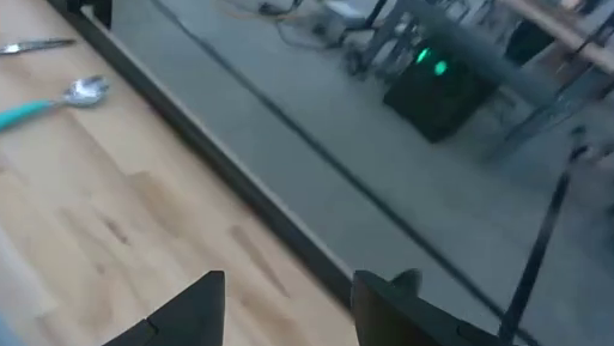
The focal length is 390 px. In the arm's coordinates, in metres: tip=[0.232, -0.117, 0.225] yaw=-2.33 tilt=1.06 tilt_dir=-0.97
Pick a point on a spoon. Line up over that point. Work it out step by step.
Spoon: at (84, 95)
Where the gripper would land: below the image
Gap right in the image ≈ -0.134 m
Gap up in the image ≈ 0.346 m
Image right, in the arm's axes = (cos(yaw), sin(yaw)) = (cos(-2.33), sin(-2.33)) = (-0.688, -0.725)
Image up, in the arm's axes = (-sin(yaw), cos(yaw)) = (0.725, -0.688)
Move = gap right × image right + gap up × image up = -0.134 × (-0.688, -0.725) + 0.346 × (0.725, -0.688) = (0.343, -0.141) m
Goal = tip + move = (0.232, -0.117) + (0.343, -0.141) = (0.575, -0.258) m
Length of the move = √(0.343² + (-0.141)²) = 0.371 m
Lined up to begin with (within 0.02 m)? 0.371 ≥ 0.02, so no
